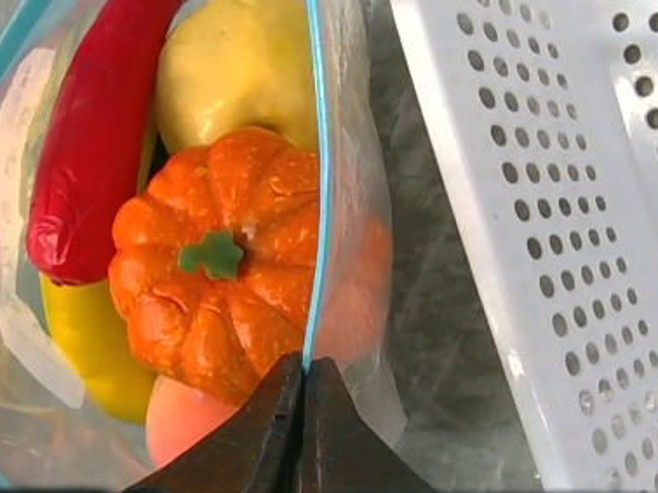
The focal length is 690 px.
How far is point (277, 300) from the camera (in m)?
0.185
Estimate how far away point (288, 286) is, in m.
0.186
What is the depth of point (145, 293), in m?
0.197
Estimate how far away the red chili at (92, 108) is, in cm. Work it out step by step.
True size ≈ 3.1 cm
Edges: (58, 94), (145, 131)
Size in pixels = √((145 − 58)² + (131 − 94)²) = 95 px
Distance = focal length × true size / size in pixels = 690 × 3.1 / 95 = 22.5 cm
